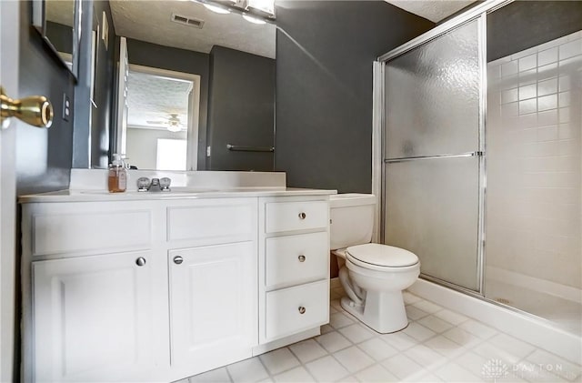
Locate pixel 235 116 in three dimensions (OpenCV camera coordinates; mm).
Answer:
(-332, -450, 1677)

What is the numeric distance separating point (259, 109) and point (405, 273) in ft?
4.12

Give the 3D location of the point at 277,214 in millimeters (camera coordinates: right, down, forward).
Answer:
(-59, 103, 1255)

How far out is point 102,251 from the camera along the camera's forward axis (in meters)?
0.92

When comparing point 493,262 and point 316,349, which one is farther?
point 493,262

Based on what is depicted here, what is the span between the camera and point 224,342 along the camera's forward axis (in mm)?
1149

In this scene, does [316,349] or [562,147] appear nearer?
[316,349]

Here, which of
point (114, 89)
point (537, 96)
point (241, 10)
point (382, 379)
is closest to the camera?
point (382, 379)

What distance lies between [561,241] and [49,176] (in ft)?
9.71

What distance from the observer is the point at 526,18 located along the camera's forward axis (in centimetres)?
206

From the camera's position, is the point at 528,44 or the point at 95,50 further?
the point at 528,44

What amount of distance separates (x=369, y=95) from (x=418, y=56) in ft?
1.42

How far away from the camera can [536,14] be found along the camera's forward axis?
2.02 m

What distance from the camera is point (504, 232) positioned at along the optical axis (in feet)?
7.19

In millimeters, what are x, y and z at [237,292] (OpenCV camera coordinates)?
(-223, 424, 1167)

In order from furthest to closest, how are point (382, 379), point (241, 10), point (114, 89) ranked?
point (241, 10)
point (114, 89)
point (382, 379)

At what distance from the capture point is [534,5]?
2.01 meters

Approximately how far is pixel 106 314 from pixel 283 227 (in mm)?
716

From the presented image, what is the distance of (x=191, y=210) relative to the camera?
3.49 feet

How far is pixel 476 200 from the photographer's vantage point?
176cm

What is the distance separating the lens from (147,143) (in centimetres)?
145

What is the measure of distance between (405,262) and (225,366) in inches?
39.0

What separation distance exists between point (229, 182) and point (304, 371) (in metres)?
1.03
